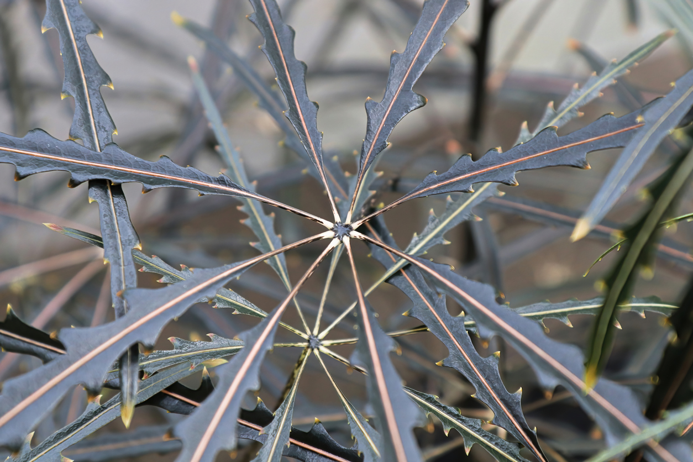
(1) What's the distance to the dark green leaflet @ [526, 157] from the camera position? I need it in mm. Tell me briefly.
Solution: The range from the camera to the dark green leaflet @ [526, 157] is 180 mm.
